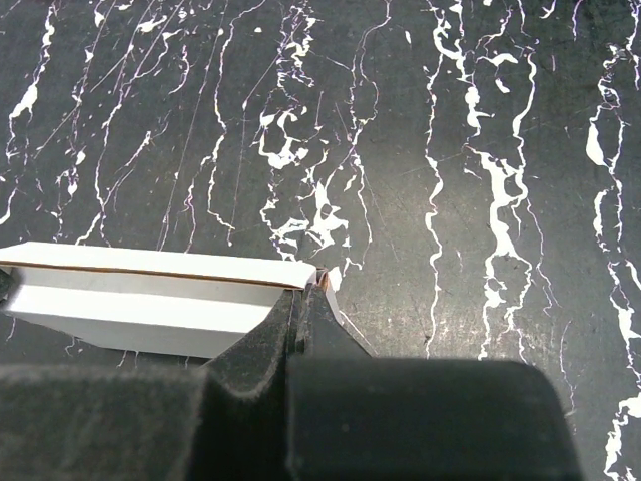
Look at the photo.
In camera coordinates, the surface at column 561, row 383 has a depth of 0.209m.
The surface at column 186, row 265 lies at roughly 0.160m from the camera.
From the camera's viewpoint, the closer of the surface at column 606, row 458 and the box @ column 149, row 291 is the box @ column 149, row 291.
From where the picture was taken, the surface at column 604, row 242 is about 0.228m away.
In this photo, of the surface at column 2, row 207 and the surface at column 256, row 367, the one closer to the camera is the surface at column 256, row 367.
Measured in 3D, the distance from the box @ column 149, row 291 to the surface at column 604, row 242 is 0.226m.
